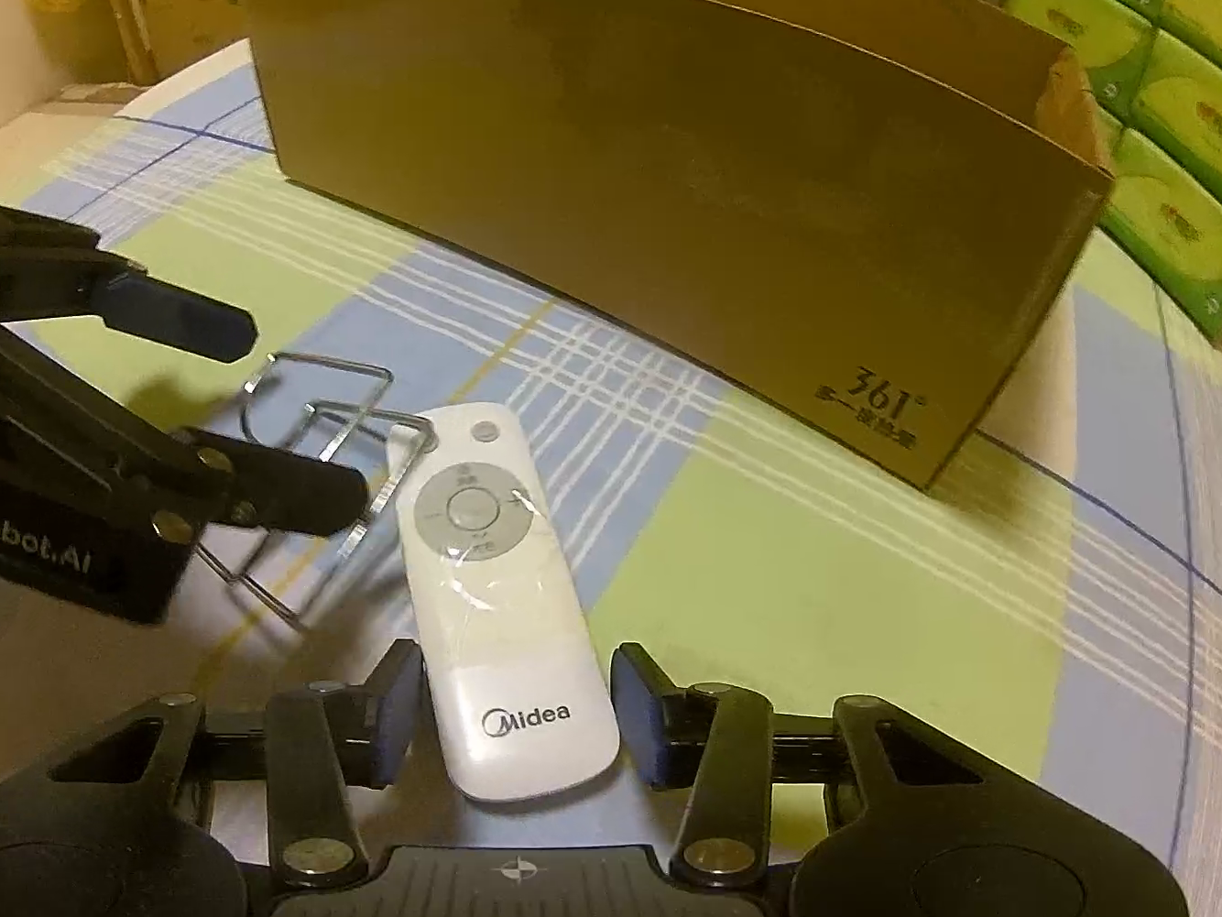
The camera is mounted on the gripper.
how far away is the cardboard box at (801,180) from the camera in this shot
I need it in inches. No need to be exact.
Approximately 6 inches.
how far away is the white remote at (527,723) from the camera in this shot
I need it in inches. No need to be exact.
Approximately 5 inches.
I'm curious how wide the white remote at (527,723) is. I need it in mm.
Approximately 35 millimetres.
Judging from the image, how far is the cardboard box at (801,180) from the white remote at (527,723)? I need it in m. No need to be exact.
Approximately 0.15 metres.
